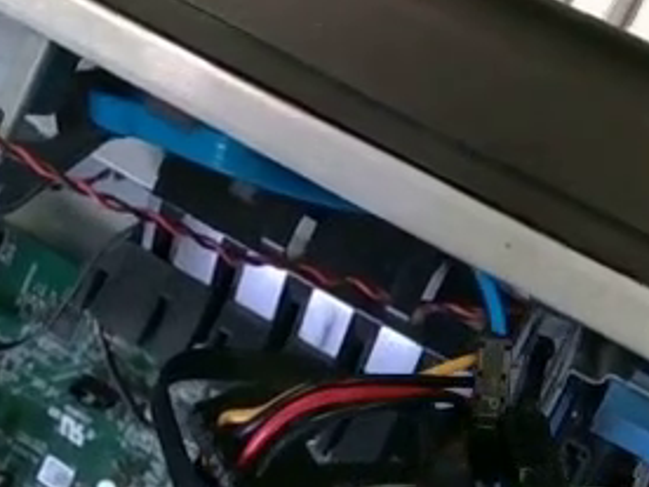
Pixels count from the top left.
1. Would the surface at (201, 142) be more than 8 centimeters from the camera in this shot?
yes
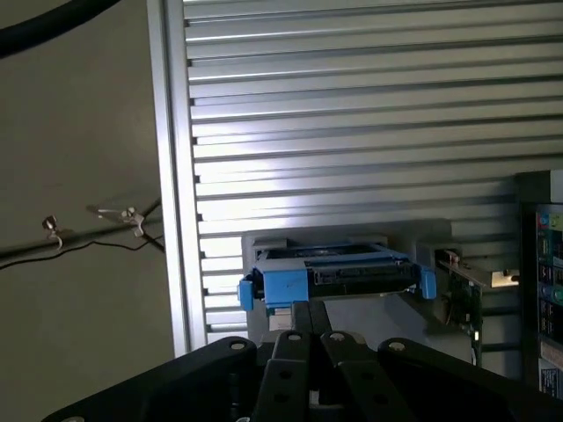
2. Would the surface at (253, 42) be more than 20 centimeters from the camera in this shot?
yes
